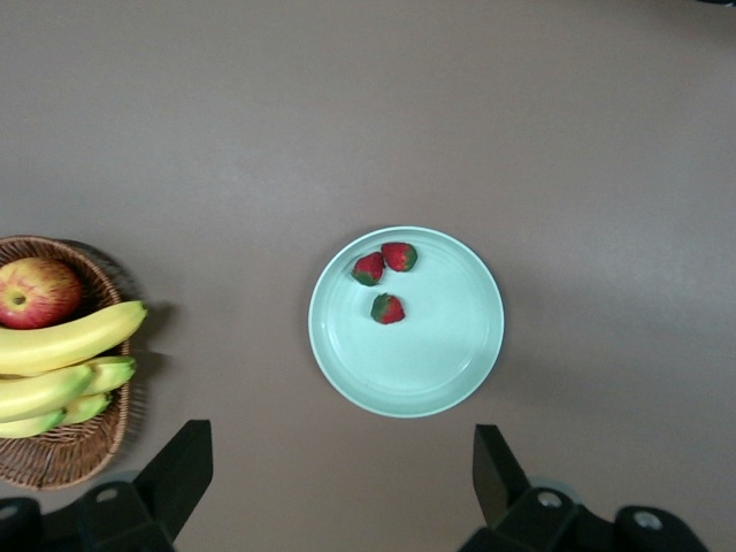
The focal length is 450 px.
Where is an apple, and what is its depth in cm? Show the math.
Position in the image: (37, 292)
Edges: (41, 258), (41, 327)
Size in the image = 327 - 258 = 69 px
True size ≈ 6.8 cm
Distance from the camera = focal length × true size / size in the image = 450 × 6.8 / 69 = 44.3 cm
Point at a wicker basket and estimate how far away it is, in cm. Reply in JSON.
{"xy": [58, 461], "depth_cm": 50.0}
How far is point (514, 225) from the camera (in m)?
0.46
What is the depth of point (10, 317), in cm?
42.6
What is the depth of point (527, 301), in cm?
47.2
